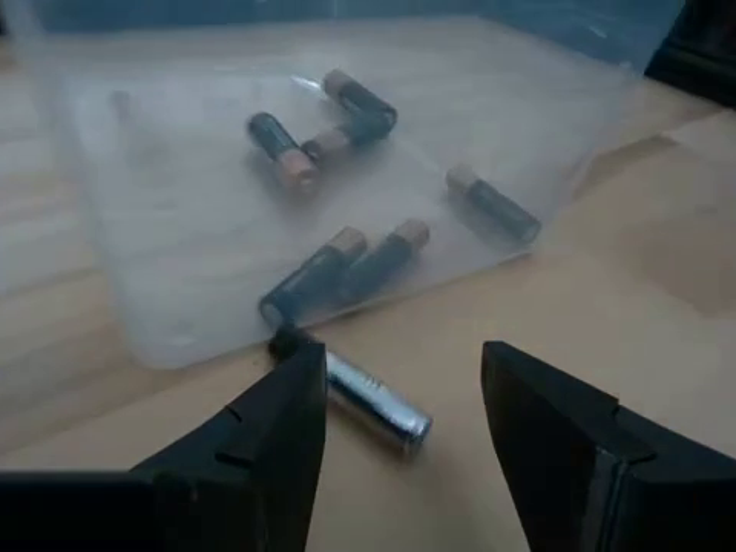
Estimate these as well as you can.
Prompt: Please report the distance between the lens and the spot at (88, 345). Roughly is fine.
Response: That's 12 cm.

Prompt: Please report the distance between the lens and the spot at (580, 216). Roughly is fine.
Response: That's 22 cm.

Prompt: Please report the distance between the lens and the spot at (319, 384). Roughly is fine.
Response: That's 9 cm.

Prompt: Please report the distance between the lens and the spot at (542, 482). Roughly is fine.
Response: That's 8 cm.

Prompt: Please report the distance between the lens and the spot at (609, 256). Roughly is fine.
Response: That's 20 cm.

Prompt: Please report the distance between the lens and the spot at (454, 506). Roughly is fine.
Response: That's 11 cm.

